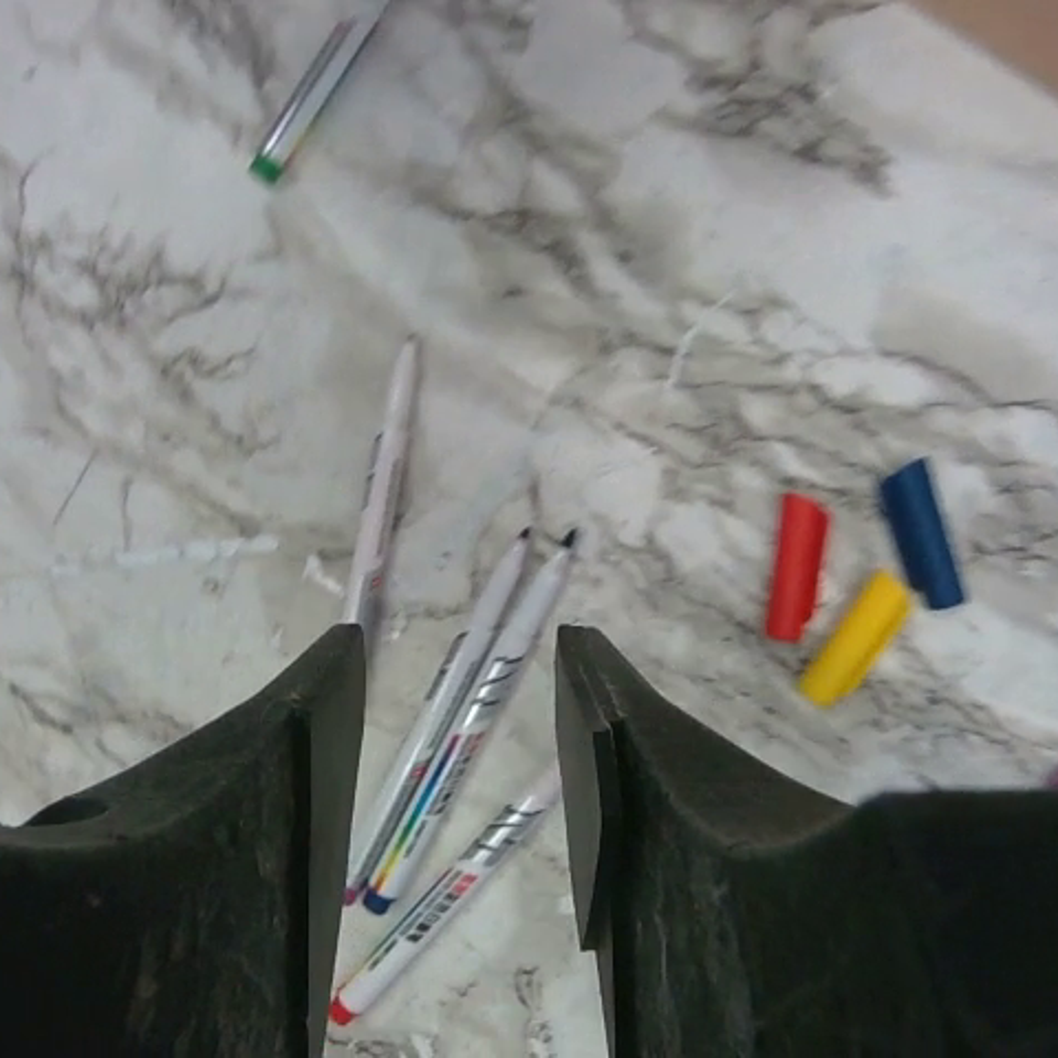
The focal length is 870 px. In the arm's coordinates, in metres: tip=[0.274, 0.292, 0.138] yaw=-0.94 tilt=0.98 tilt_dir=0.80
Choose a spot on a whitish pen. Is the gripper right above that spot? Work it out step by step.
Whitish pen: at (508, 660)
Where the gripper would land: (563, 624)
Gap right in the image ≈ -0.016 m
Gap up in the image ≈ -0.010 m
Image right, in the arm's axes = (cos(yaw), sin(yaw)) = (cos(-0.94), sin(-0.94)) = (0.590, -0.808)
Image up, in the arm's axes = (-sin(yaw), cos(yaw)) = (0.808, 0.590)
Move = gap right × image right + gap up × image up = -0.016 × (0.590, -0.808) + (-0.010) × (0.808, 0.590) = (-0.018, 0.007) m
Goal = tip + move = (0.274, 0.292) + (-0.018, 0.007) = (0.256, 0.299) m
Distance to move = √((-0.018)² + 0.007²) = 0.019 m
Lined up (within 0.02 m)? 0.019 < 0.02, so yes
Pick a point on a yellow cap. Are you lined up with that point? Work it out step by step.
Yellow cap: at (880, 607)
Where the gripper would land: (563, 624)
Gap right in the image ≈ 0.090 m
Gap up in the image ≈ 0.005 m
Image right, in the arm's axes = (cos(yaw), sin(yaw)) = (cos(-0.94), sin(-0.94)) = (0.590, -0.808)
Image up, in the arm's axes = (-sin(yaw), cos(yaw)) = (0.808, 0.590)
Move = gap right × image right + gap up × image up = 0.090 × (0.590, -0.808) + 0.005 × (0.808, 0.590) = (0.057, -0.070) m
Goal = tip + move = (0.274, 0.292) + (0.057, -0.070) = (0.331, 0.222) m
Distance to move = √(0.057² + (-0.070)²) = 0.090 m
Lined up (within 0.02 m)? 0.090 ≥ 0.02, so no
